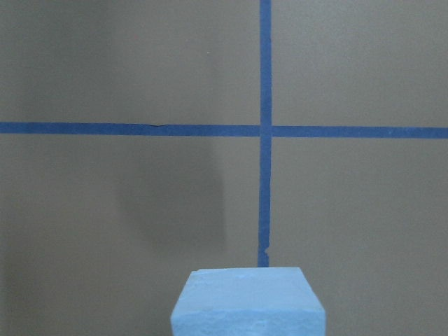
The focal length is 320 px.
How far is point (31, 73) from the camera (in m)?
0.277
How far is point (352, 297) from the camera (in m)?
0.281
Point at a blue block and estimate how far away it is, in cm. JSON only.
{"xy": [271, 301], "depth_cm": 14.1}
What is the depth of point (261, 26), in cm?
27.9
